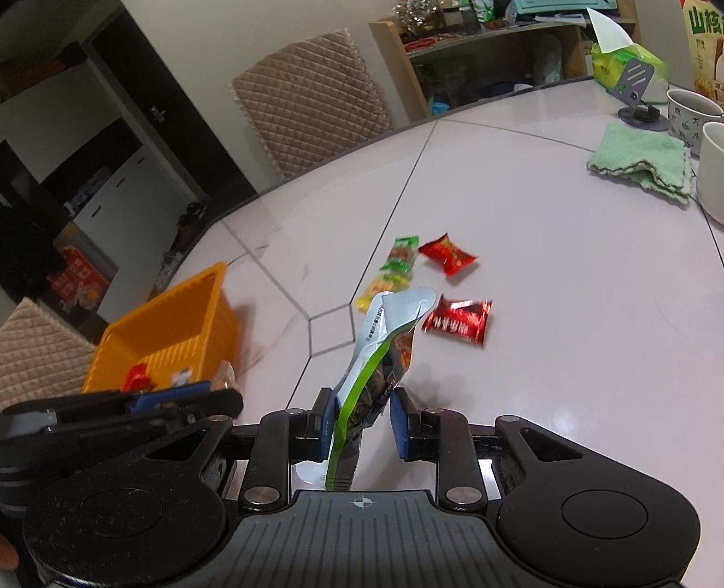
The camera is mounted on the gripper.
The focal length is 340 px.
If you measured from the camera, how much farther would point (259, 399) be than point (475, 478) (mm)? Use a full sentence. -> The distance from the camera to point (259, 399) exceeds that to point (475, 478) by 243 millimeters.
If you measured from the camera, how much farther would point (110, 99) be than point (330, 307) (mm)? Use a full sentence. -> The distance from the camera to point (110, 99) exceeds that to point (330, 307) by 1704 millimeters.
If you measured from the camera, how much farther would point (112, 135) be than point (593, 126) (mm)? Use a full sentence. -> The distance from the camera to point (112, 135) exceeds that to point (593, 126) by 1725 millimeters.
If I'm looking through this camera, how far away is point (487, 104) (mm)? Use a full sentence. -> Relative to the camera, point (487, 104) sits at a depth of 506 millimeters.
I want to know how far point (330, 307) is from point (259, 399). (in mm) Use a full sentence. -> The distance of point (330, 307) from point (259, 399) is about 114 millimeters.
